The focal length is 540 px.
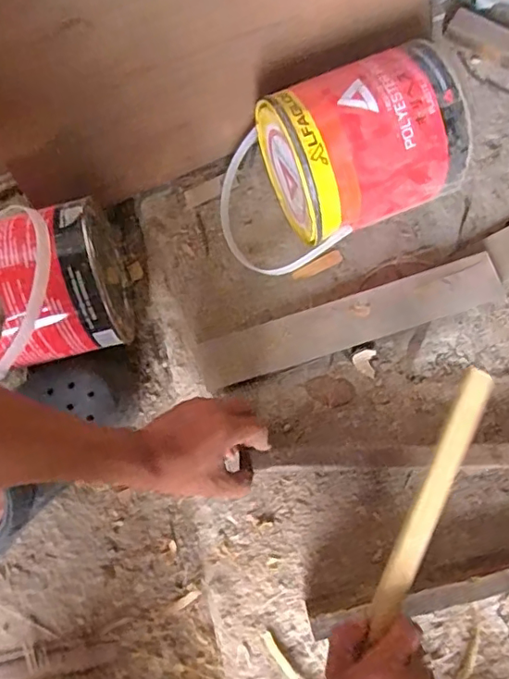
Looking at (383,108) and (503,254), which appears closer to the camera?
(383,108)

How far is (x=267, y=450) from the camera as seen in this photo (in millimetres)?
529

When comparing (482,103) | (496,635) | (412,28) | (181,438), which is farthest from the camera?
(482,103)

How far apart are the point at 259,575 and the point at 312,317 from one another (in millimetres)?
267

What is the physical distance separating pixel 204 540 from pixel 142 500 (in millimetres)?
81

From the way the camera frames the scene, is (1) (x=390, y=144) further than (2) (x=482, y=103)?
No

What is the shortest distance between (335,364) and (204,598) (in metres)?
0.277

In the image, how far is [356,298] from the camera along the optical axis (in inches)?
22.93

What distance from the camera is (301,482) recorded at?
552 mm

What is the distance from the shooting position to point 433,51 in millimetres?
507

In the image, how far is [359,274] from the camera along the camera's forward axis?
610 mm

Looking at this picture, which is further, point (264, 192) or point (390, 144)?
point (264, 192)

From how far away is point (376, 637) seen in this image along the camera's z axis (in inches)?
16.78

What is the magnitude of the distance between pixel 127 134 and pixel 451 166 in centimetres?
33.0

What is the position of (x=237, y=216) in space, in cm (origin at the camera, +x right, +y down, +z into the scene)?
(-2.0, -14.0, 62.2)

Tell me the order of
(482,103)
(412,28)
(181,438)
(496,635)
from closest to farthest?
(181,438) → (496,635) → (412,28) → (482,103)

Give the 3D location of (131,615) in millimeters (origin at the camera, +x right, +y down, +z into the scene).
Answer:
(-126, 285, 561)

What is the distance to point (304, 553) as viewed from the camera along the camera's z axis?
1.774 ft

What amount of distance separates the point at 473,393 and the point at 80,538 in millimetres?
425

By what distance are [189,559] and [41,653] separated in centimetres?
17.8

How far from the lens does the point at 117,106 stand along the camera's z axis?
554 mm

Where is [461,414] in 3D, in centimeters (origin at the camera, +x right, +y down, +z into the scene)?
(17.4, 6.3, 45.8)

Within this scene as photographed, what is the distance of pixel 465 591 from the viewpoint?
1.621 feet
